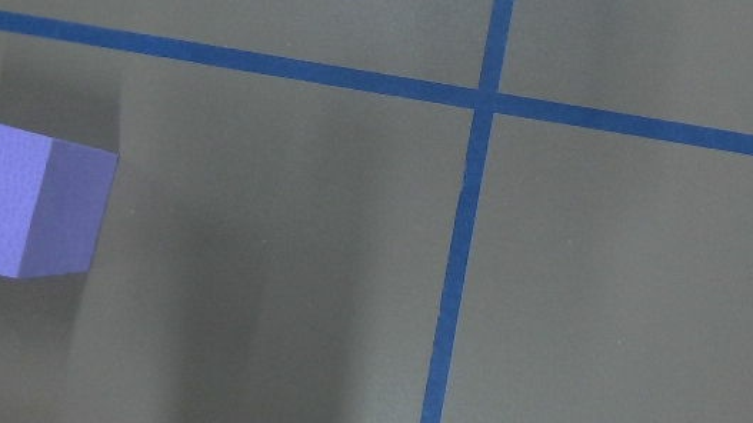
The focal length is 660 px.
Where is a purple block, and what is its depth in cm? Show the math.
Pixel: (30, 192)
Edge pixels: (1, 273), (36, 134)
Size in pixels = √((36 − 1)² + (273 − 134)²) = 143 px
True size ≈ 5.9 cm
Distance = focal length × true size / size in pixels = 660 × 5.9 / 143 = 27.2 cm
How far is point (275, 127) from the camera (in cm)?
33.3
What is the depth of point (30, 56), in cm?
33.5
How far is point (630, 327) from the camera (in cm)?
33.0
